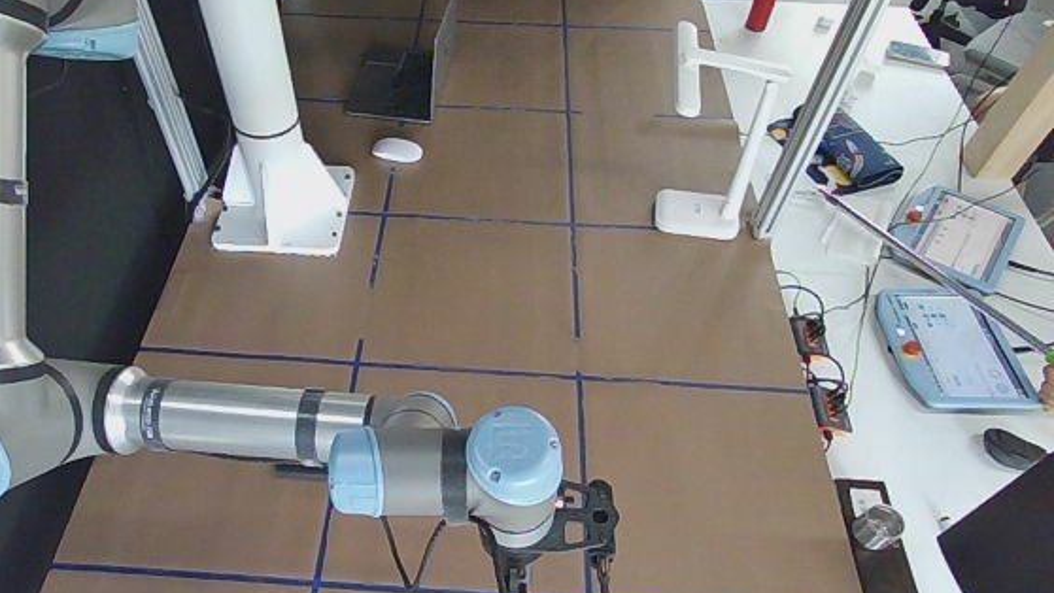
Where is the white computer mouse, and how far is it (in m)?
(395, 150), 1.571 m
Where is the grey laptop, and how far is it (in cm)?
(397, 85), 173.8 cm
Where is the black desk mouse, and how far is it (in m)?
(1015, 452), 1.245 m
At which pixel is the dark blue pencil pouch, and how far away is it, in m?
(849, 155), 1.716 m
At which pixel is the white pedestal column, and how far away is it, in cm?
(280, 195), 138.1 cm
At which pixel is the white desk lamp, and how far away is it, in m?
(682, 212), 1.452 m
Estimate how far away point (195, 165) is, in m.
1.391
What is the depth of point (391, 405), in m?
0.707
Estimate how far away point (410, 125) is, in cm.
165.7
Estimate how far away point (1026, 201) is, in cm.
167.2
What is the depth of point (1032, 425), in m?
1.303
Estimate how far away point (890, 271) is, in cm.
153.1
